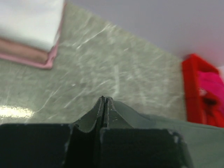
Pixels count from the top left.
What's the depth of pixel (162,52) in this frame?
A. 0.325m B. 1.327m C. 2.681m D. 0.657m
D. 0.657m
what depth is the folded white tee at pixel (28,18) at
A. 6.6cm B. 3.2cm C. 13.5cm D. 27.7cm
D. 27.7cm
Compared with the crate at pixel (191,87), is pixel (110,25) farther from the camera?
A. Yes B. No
B. No
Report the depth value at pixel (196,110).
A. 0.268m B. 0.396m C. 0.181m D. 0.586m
D. 0.586m
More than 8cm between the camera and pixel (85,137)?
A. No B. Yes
A. No
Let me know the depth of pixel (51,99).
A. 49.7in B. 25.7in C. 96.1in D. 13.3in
D. 13.3in
